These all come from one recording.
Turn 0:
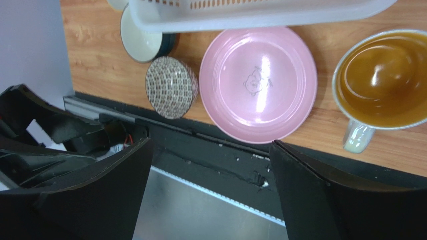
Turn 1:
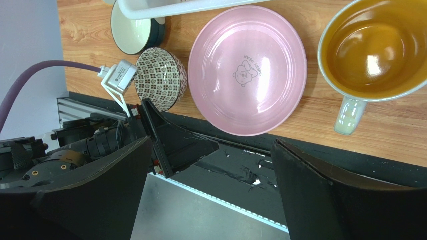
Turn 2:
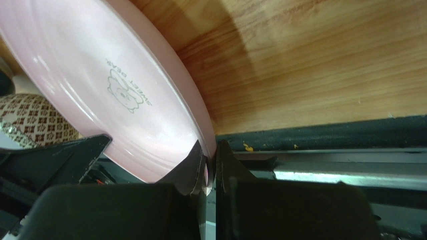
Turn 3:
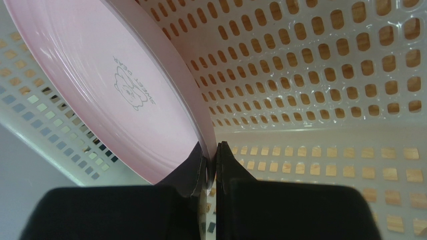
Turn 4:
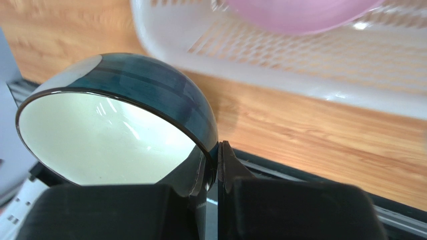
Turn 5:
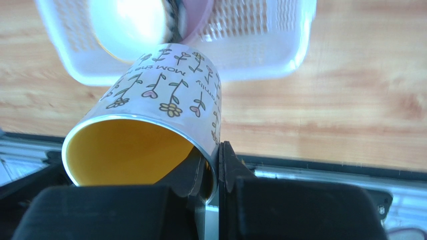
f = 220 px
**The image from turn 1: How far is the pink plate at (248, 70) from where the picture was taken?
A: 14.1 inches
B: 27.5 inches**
A

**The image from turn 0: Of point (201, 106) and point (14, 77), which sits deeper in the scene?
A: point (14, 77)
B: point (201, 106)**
A

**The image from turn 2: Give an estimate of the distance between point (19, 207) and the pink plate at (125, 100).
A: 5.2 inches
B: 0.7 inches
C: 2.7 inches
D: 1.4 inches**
A

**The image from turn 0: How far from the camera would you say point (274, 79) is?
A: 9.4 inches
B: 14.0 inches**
B

